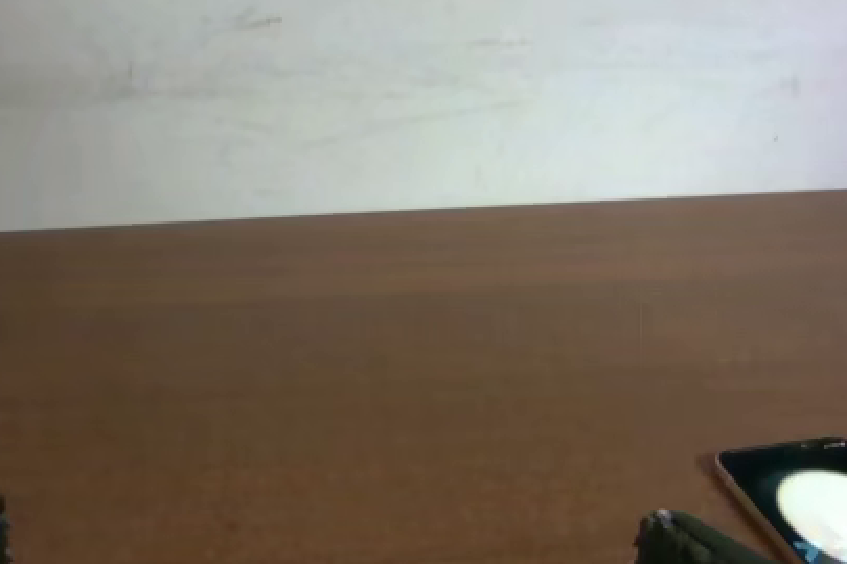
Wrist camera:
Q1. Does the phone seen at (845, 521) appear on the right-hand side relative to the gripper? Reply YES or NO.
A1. YES

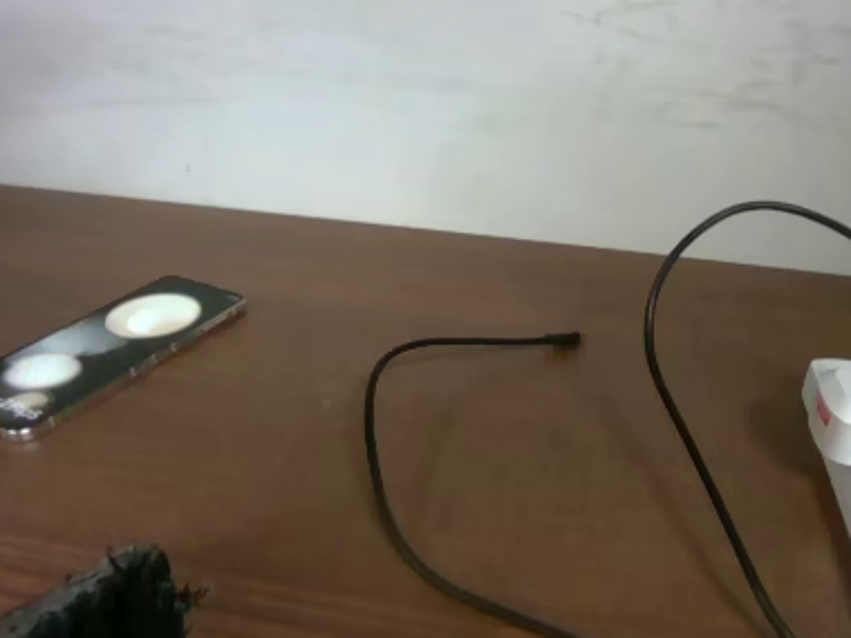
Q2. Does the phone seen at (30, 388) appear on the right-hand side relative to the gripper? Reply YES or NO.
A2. NO

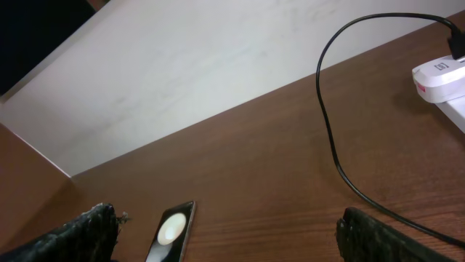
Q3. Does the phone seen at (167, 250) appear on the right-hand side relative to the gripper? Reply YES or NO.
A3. NO

